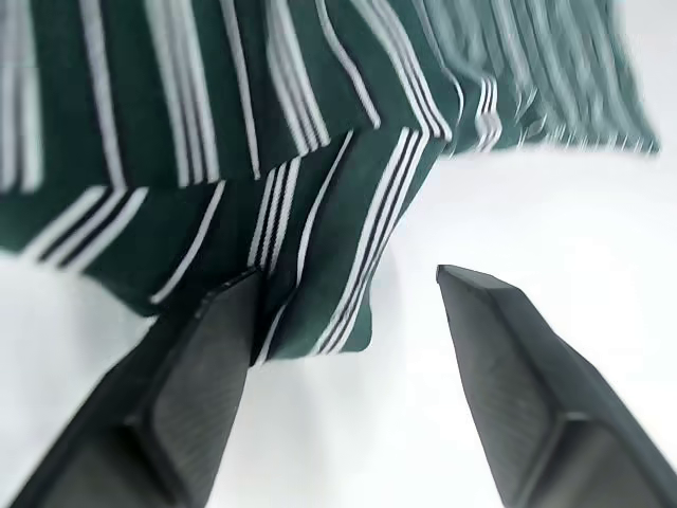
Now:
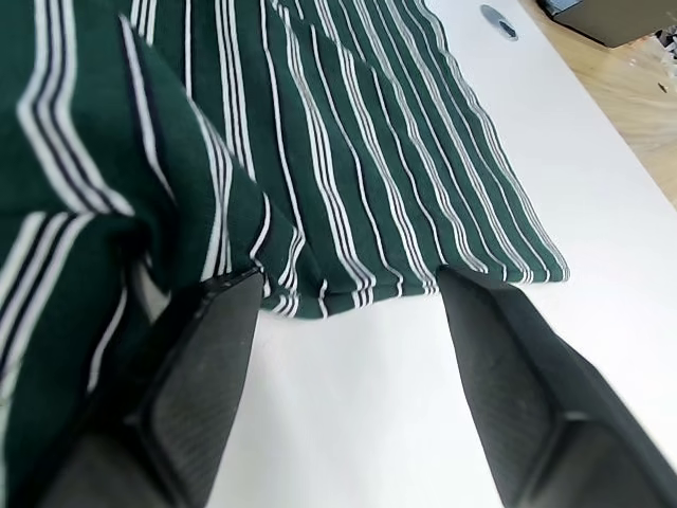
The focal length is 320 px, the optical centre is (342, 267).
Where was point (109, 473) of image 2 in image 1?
on the gripper
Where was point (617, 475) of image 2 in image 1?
on the gripper
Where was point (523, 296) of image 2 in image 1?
on the gripper
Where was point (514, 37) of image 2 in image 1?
out of view
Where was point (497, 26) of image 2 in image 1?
out of view
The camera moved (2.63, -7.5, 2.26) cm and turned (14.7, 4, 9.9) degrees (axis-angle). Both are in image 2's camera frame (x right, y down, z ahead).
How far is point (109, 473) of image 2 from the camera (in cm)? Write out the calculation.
In image 1: it moves with the camera, so can't triangulate
Estimated depth ≈ 4.9 cm
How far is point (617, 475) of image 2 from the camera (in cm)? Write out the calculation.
In image 1: it moves with the camera, so can't triangulate
Estimated depth ≈ 4.8 cm
